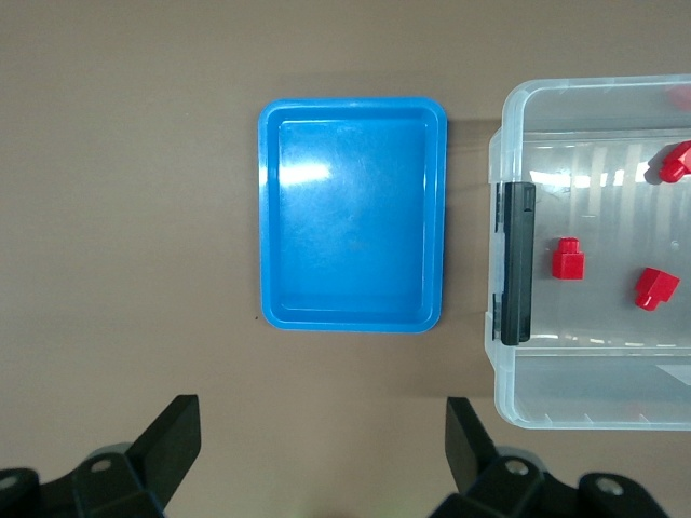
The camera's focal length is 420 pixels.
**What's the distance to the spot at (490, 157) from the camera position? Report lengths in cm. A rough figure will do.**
About 60cm

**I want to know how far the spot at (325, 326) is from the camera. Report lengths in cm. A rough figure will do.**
About 63cm

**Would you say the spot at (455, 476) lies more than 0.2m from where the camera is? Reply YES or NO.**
NO

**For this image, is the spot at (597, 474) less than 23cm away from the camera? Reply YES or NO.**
YES

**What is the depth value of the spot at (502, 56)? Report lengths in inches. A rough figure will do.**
About 23in

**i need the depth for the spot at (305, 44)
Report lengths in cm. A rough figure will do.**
About 60cm

